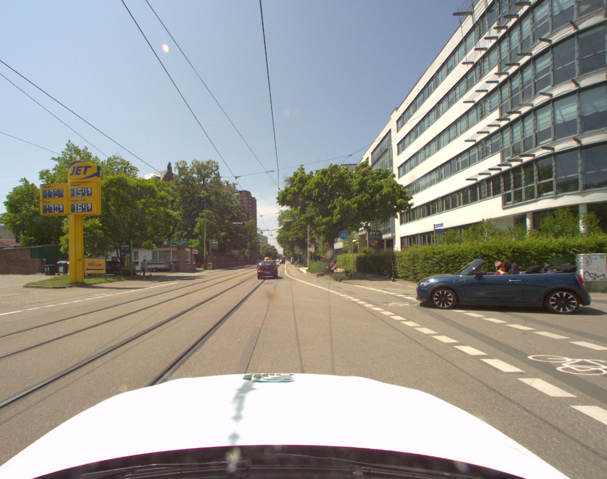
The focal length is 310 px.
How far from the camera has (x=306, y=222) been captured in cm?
2659

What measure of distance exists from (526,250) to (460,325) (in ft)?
26.7

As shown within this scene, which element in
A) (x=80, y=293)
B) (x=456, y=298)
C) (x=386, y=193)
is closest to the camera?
(x=456, y=298)

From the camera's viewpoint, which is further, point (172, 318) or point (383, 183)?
point (383, 183)

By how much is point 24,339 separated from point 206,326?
12.0 feet

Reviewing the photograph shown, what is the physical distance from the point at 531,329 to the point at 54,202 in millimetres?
24402

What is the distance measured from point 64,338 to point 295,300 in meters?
7.42

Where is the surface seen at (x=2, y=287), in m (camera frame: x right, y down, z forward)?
(-19.91, 3.08, 18.21)

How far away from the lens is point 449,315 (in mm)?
8413

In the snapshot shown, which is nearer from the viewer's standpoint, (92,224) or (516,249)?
(516,249)

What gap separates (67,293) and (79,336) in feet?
41.8

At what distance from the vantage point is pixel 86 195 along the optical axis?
61.7ft

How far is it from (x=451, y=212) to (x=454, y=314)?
81.6ft

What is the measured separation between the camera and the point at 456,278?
9300 millimetres

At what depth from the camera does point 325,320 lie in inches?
304

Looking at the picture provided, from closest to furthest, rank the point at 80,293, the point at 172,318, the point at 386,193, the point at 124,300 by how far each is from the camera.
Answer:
the point at 172,318
the point at 124,300
the point at 80,293
the point at 386,193

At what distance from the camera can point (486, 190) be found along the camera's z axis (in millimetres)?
26001

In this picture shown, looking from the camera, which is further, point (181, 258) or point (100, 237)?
point (181, 258)

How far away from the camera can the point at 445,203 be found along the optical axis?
3243cm

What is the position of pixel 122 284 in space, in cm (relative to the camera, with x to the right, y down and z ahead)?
(-1308, 321, 2090)

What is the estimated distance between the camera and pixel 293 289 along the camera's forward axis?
1572 cm

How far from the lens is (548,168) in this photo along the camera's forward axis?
24688 millimetres

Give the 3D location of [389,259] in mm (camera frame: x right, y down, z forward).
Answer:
(5758, 1423, 22574)
